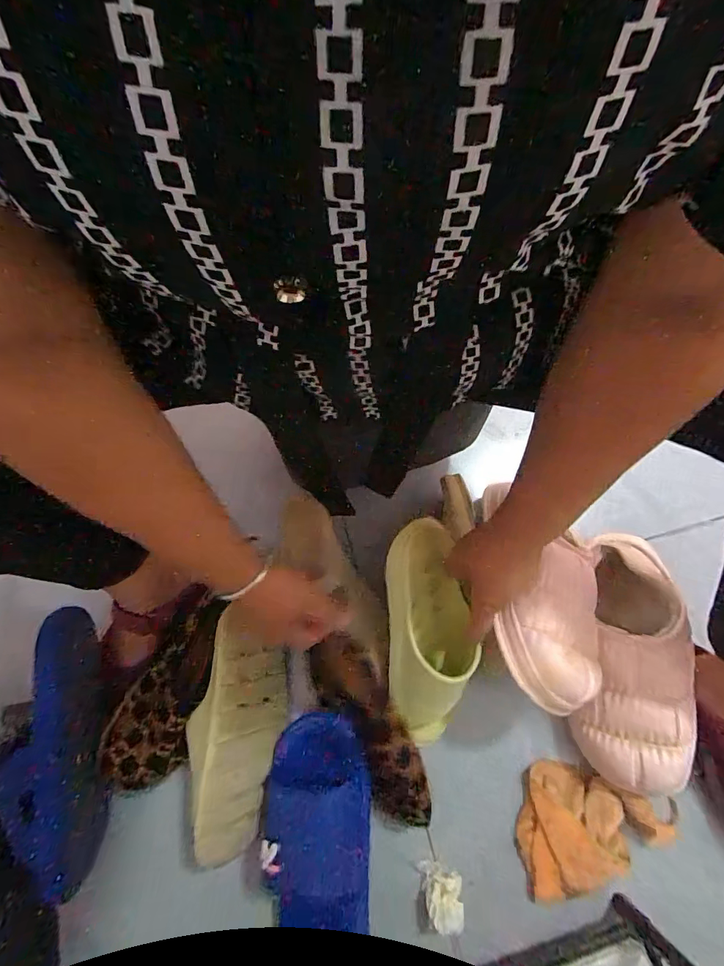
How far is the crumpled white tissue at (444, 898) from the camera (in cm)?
46.5
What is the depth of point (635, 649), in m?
0.450
